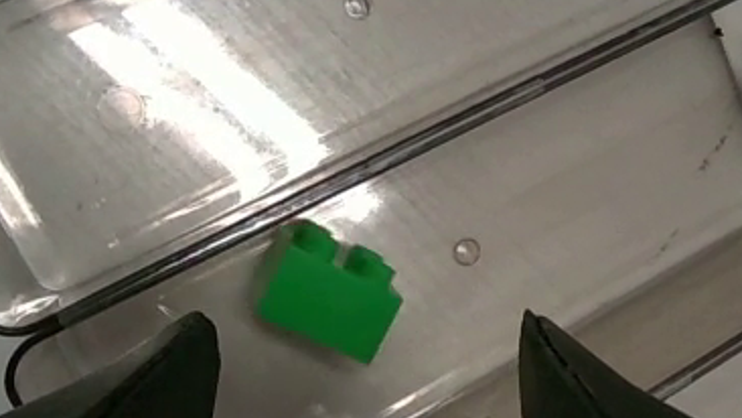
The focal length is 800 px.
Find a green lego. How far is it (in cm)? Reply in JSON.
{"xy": [343, 305], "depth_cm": 19.5}
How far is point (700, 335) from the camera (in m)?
0.21
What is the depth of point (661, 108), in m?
0.26
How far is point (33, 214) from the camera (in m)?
0.20
